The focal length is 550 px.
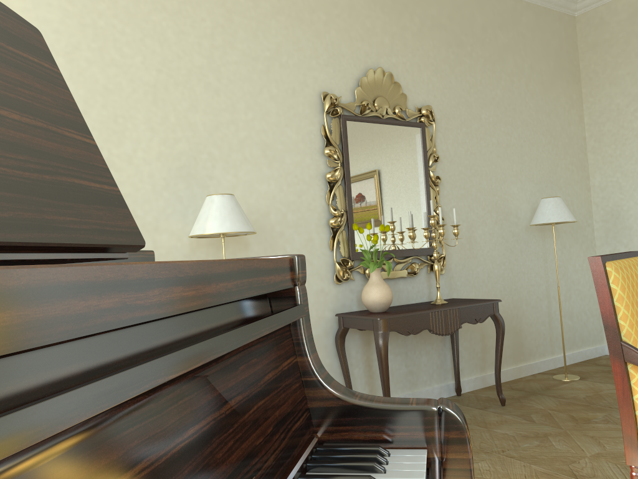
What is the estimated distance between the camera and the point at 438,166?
452cm

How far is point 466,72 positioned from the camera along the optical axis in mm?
4779

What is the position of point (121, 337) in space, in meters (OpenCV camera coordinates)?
(-0.17, 0.09, 0.48)

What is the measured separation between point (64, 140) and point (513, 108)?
16.8ft

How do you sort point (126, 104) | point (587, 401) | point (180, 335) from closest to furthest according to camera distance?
point (180, 335), point (126, 104), point (587, 401)

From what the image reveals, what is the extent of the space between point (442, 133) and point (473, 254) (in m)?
1.04

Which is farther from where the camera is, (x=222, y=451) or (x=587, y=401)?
(x=587, y=401)

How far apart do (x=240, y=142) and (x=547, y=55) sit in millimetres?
3533

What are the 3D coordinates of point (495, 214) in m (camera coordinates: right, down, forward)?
(1.55, -0.22, 4.85)

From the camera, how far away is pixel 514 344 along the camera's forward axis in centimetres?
487

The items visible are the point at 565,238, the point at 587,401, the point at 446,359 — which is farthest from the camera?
the point at 565,238

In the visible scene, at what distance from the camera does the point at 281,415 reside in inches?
29.5

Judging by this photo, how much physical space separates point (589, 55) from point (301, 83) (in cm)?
348

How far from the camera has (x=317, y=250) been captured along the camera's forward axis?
12.6 feet

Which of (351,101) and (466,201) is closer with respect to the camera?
(351,101)

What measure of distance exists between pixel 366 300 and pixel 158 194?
148 cm

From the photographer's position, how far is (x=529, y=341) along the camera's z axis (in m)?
4.98

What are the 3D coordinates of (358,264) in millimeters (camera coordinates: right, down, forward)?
(287, 179, 4009)

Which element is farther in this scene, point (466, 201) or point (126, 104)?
point (466, 201)

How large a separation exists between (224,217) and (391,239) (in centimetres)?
156

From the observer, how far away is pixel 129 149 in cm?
318

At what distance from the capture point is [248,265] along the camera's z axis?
681mm

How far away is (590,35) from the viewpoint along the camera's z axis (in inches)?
221
